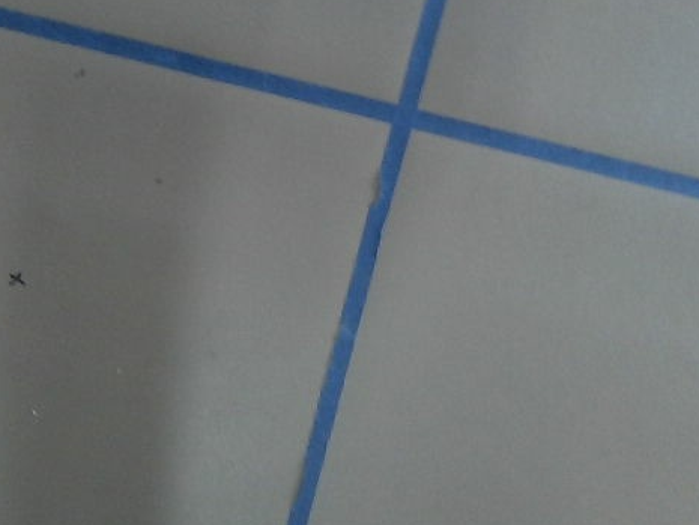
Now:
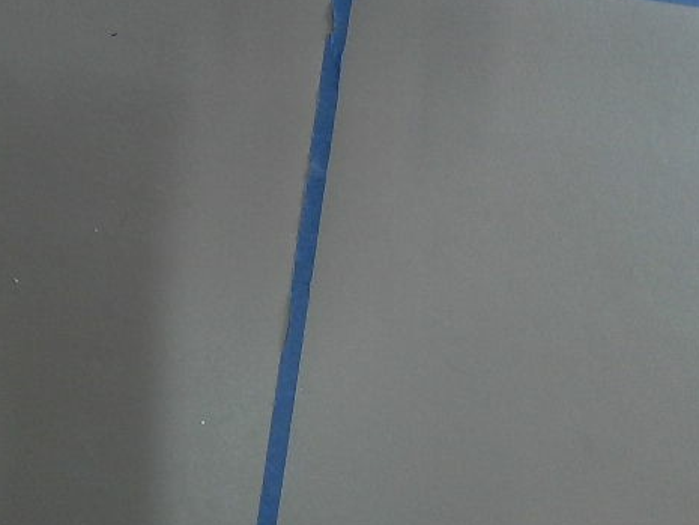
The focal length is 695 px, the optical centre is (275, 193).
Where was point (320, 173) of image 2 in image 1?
[349, 338]
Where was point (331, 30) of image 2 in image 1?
[375, 199]
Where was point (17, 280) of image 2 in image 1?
[36, 412]
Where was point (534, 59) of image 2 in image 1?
[575, 247]
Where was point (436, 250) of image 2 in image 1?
[457, 425]
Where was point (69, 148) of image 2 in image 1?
[102, 288]
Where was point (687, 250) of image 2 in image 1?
out of view
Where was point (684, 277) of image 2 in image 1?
out of view
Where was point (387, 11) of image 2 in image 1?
[433, 185]
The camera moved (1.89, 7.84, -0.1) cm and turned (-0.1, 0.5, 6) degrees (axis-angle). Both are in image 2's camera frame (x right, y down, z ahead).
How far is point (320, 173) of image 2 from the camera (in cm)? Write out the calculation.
Match in image 1: (349, 338)
Lens distortion: small
Without the rotation = (349, 338) rotated by (0.1, -0.5, -6) degrees = (358, 328)
Shift in y = 328 - 173 = 155 px
Pixels from centre = 328 - 193 = 135 px
Depth = (focal length * move down - pixels from centre * move ahead) / shift = (695 * 7.84 - 135 * (-0.1)) / 155 = (5448.8 - (-13.5)) / 155 = 5462.3 / 155 = 35.2 cm
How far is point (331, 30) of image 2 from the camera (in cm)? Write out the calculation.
Match in image 1: (375, 199)
Lens distortion: small
Without the rotation = (375, 199) rotated by (0.1, -0.5, -6) degrees = (369, 188)
Shift in y = 188 - 30 = 158 px
Pixels from centre = 188 - 193 = -5 px
Depth = (focal length * move down - pixels from centre * move ahead) / shift = (695 * 7.84 - (-5) * (-0.1)) / 158 = (5448.8 - 0.5) / 158 = 5448.3 / 158 = 34.5 cm
